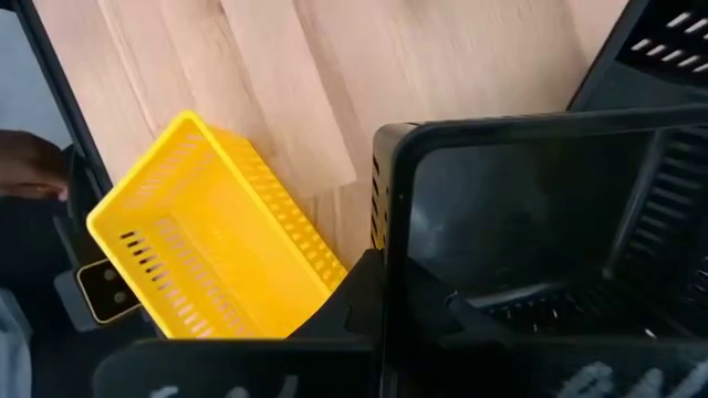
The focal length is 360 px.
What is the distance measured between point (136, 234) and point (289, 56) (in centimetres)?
15.9

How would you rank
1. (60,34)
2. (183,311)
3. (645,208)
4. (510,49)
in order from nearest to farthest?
(645,208) → (510,49) → (183,311) → (60,34)

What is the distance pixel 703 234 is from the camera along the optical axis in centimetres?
14.2

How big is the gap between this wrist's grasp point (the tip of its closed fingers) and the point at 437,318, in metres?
0.04

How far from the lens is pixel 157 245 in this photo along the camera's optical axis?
25.4 cm

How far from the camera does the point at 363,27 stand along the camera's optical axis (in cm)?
21.6

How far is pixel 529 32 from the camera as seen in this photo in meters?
0.19

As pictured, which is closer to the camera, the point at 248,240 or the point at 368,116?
the point at 368,116

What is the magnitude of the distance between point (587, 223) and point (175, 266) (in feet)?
0.83

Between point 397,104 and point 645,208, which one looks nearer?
point 645,208

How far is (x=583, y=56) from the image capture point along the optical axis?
187mm

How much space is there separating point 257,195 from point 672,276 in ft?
0.65

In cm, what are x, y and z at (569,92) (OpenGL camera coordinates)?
(11.7, 5.9, -19.2)

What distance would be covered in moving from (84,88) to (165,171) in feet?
0.43

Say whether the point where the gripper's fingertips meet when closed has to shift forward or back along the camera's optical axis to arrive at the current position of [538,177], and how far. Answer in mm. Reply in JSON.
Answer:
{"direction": "forward", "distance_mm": 38}

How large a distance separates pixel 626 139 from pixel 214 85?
0.792 feet

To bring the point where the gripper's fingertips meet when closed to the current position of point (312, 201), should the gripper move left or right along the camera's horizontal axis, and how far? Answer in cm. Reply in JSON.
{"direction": "left", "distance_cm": 3.8}

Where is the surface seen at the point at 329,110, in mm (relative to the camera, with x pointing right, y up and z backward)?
(-15, 58, -231)

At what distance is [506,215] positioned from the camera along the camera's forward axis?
5.95 inches

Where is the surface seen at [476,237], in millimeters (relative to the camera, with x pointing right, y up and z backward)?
(53, -15, -152)

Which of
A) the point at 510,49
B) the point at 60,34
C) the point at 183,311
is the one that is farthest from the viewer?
the point at 60,34

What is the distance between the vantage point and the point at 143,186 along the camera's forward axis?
0.751ft

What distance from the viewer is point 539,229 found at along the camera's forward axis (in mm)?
157

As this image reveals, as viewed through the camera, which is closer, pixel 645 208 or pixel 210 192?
pixel 645 208

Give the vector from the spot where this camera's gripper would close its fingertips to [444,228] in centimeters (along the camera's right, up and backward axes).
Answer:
(2.7, 0.7, -3.8)

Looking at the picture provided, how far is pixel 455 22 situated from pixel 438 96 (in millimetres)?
41

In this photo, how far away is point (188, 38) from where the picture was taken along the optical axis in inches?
9.84
